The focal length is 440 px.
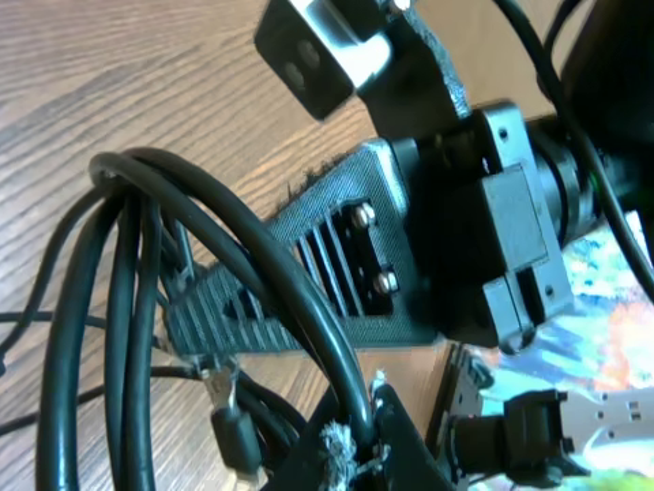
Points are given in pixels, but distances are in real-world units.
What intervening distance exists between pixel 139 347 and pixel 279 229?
0.047 m

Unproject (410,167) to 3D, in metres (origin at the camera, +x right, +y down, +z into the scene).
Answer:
(0.025, -0.023, 0.131)

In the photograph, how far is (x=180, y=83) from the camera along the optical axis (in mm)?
401

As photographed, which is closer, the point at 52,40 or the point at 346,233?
the point at 346,233

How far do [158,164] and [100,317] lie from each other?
0.222 metres

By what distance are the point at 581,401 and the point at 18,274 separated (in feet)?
1.503

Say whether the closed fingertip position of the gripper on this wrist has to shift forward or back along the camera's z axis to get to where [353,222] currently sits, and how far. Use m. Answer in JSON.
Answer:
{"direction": "forward", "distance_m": 0.033}

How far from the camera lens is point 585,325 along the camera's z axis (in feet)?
3.295

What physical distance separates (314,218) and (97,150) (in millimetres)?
263

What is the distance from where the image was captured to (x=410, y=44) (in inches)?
5.64

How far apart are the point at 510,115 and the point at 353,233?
54 millimetres

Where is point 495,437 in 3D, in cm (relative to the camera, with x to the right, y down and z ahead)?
(17.8, 20.2, 45.0)

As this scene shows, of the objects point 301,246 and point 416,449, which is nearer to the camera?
point 416,449

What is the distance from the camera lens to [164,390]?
0.311 m

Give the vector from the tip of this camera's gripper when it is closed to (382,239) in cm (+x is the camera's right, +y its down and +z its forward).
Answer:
(0.8, -3.6, 3.3)

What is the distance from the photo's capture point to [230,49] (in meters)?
0.463

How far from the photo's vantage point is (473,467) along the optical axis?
0.457m

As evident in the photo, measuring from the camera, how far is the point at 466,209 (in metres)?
0.119

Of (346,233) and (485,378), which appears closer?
(346,233)

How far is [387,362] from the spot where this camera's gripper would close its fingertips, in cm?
42.9

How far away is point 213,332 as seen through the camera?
123mm

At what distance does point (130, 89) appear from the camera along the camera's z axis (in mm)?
362

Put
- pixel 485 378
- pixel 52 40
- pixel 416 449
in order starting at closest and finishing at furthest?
pixel 416 449
pixel 52 40
pixel 485 378

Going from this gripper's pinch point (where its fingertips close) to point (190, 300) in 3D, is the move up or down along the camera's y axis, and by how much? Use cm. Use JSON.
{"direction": "up", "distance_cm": 1.9}

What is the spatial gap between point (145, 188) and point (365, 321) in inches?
2.64

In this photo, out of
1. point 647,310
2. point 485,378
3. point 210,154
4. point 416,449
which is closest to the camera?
point 416,449

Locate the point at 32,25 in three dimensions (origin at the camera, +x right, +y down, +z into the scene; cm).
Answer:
(-20.0, -15.0, 32.0)
